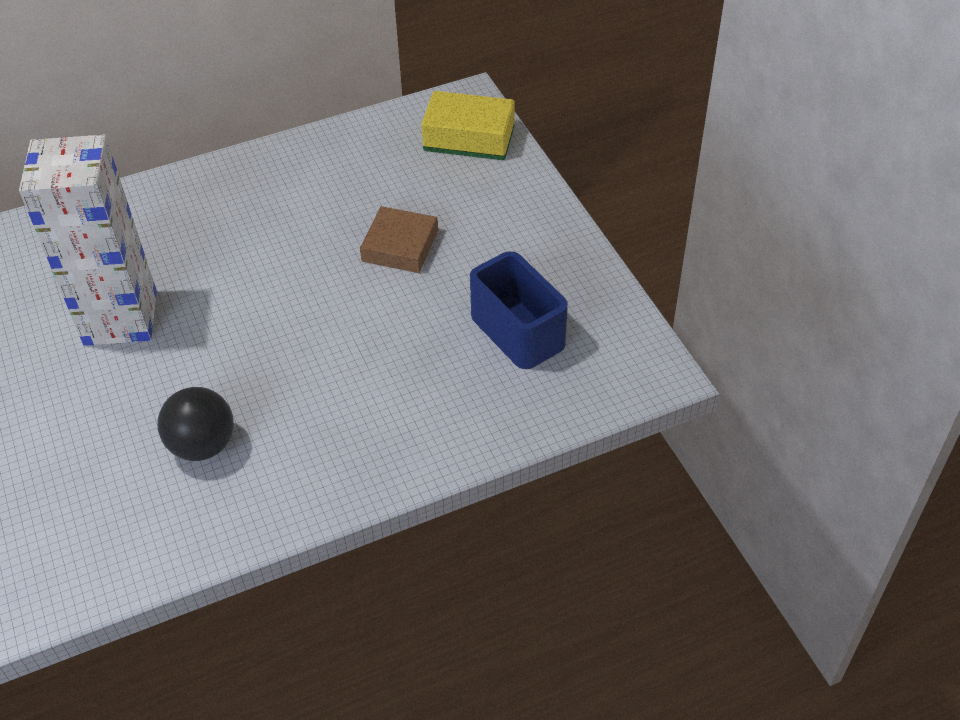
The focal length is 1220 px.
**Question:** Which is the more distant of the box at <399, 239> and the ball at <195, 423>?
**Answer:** The box.

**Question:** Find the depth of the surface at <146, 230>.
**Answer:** 1.30 metres.

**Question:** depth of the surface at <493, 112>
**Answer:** 1.36 metres.

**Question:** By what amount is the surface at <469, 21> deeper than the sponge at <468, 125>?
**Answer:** 1.75 metres.

